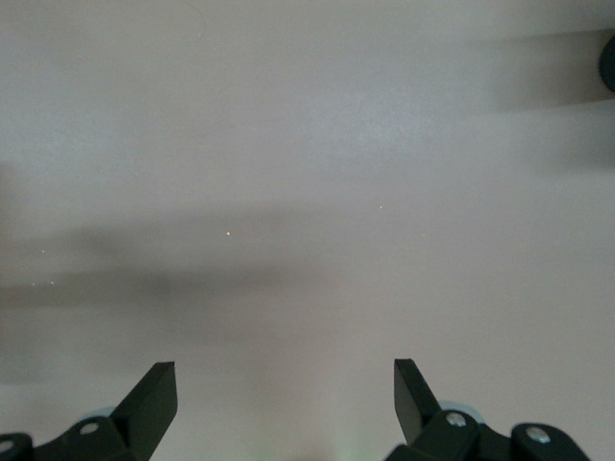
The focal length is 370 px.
**Question:** Estimate the distance between the camera and point (103, 307).
**Answer:** about 62.5 cm

**Question:** What is the Euclidean distance between point (227, 64) and point (40, 82)?
**Answer:** about 28.8 cm

**Question:** Could you check if point (40, 82) is closer to the camera than 100 cm? Yes or no?
**Answer:** yes

**Question:** Distance of point (451, 99) from the lens?
**Answer:** about 54.7 cm

